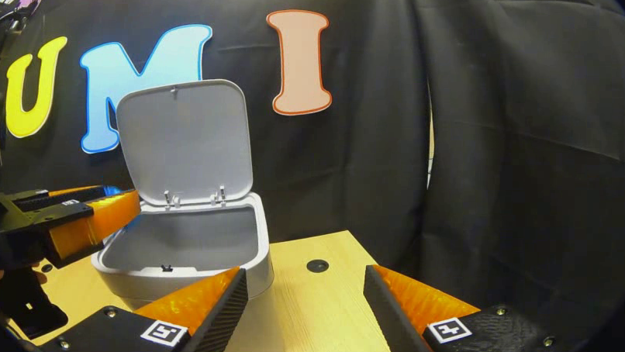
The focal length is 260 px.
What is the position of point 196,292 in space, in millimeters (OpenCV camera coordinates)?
(-57, 68, 102)

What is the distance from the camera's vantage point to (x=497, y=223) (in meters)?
0.459

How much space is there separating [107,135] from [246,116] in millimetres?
399

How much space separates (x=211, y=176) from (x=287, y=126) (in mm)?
282

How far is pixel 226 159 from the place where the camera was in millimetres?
329

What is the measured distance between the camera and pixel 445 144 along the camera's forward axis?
553 millimetres

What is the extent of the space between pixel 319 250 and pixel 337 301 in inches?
8.26

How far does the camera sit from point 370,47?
1.859 feet

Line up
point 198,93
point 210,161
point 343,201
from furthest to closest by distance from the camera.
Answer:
point 343,201 → point 210,161 → point 198,93

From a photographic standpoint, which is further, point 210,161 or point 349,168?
point 349,168

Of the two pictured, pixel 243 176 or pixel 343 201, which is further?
pixel 343 201

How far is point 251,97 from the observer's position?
0.512m

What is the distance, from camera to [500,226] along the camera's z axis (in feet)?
1.484

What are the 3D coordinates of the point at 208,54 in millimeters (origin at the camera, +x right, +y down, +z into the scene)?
(-229, -303, 450)

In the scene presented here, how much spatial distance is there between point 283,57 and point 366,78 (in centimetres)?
22.7

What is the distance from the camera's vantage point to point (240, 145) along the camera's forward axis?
0.325m

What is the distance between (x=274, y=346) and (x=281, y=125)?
20.02 inches

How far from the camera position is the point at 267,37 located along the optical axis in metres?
0.482

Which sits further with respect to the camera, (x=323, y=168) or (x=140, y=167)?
(x=323, y=168)

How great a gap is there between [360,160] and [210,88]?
48.0 cm

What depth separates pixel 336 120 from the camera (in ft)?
2.021

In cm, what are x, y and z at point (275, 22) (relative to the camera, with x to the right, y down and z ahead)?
(-8.4, -41.1, 47.4)

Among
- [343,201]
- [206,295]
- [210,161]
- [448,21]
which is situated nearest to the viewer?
[206,295]
